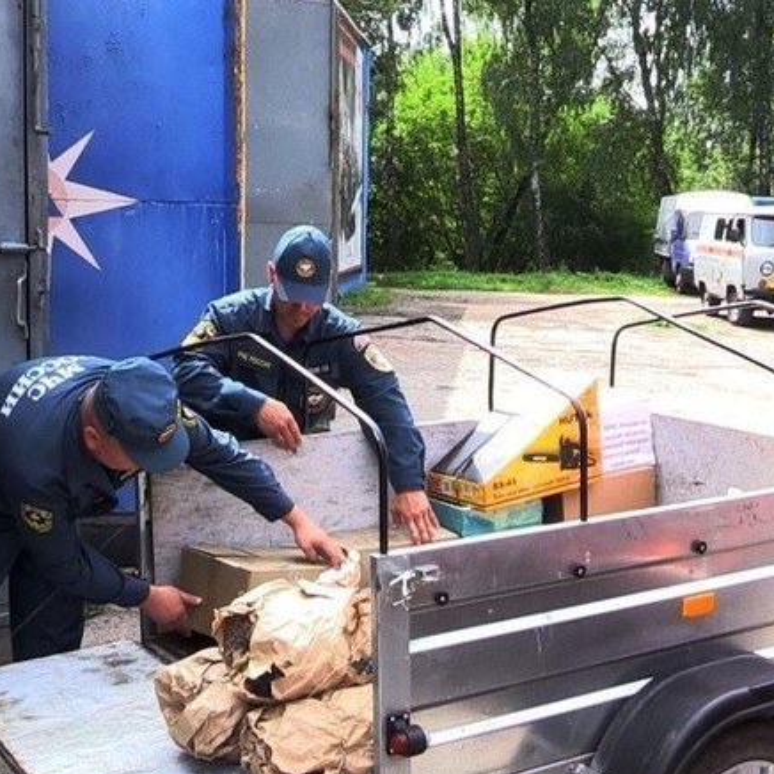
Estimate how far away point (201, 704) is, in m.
3.125
